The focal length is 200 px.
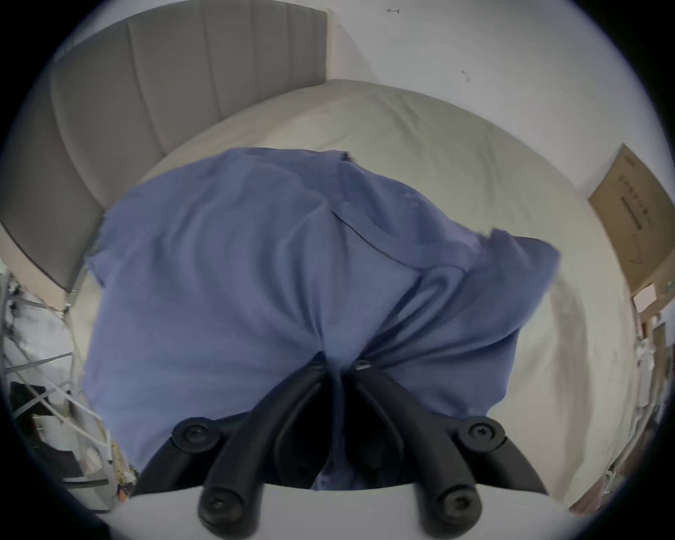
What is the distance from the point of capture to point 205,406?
0.09 metres

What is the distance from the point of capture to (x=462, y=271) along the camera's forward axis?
0.385 ft

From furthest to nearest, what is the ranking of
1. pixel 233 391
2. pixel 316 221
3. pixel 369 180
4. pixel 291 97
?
pixel 291 97
pixel 369 180
pixel 316 221
pixel 233 391

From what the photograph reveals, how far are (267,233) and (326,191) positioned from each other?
0.06m

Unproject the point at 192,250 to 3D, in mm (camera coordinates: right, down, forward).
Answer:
(-109, -15, 124)

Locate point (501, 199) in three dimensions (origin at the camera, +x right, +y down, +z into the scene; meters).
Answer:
(0.223, -0.098, 0.202)

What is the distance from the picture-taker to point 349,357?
9.5 cm

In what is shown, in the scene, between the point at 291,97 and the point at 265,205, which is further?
the point at 291,97

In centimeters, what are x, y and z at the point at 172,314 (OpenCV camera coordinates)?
(-11.4, 3.0, 10.5)

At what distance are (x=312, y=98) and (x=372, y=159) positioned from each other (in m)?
0.36

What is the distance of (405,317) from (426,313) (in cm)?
1.3

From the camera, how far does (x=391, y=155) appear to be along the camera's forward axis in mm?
218

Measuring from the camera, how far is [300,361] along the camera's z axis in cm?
10.2

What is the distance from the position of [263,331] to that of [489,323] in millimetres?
139

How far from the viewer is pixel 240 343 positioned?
0.337ft

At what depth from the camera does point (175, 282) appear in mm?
116

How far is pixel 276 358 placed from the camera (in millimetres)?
102

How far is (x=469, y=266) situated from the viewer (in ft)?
0.40

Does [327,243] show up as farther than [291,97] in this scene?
No

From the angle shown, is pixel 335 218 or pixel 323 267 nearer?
pixel 323 267

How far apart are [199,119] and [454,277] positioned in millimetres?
515

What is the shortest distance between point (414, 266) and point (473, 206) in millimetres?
140

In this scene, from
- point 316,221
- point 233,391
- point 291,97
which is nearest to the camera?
point 233,391
